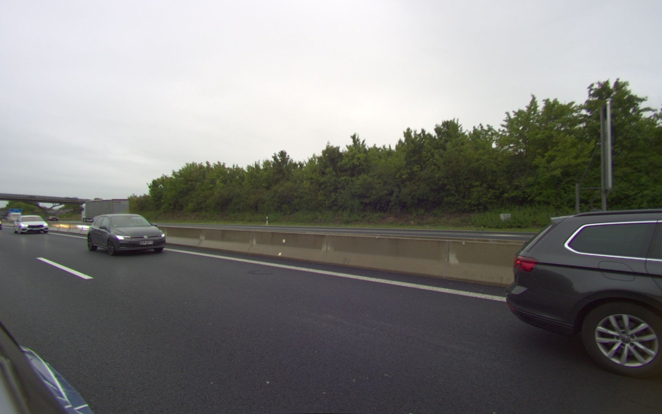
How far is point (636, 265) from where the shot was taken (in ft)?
9.92

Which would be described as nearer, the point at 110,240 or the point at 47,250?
the point at 110,240

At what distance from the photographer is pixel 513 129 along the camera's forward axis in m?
33.1

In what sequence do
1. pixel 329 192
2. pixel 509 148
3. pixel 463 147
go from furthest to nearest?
pixel 329 192 → pixel 463 147 → pixel 509 148

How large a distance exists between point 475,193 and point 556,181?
637 cm

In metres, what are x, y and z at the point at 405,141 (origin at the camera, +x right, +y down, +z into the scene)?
(9.51, -7.43, 40.96)

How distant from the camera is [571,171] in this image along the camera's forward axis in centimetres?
2836

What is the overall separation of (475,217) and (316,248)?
1009 inches

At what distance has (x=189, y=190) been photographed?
66.8m

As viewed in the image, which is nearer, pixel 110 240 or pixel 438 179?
pixel 110 240

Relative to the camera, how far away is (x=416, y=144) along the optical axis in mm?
39500

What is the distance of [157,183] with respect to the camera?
7767 centimetres

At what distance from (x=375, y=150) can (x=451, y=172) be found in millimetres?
12804

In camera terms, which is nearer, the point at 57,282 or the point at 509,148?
the point at 57,282

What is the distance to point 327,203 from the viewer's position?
4262 centimetres

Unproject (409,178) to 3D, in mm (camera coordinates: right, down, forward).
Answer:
(9547, -3009, 39245)

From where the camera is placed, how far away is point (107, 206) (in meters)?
56.8

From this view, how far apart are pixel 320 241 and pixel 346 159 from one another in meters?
34.8

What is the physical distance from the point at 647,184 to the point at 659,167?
1644 millimetres

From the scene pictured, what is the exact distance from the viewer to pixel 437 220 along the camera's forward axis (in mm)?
33287

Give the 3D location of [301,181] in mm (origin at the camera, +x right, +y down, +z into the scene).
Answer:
(-3487, -3388, 49044)

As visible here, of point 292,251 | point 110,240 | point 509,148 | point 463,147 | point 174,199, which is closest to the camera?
point 292,251

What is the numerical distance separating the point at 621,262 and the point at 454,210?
31813 mm
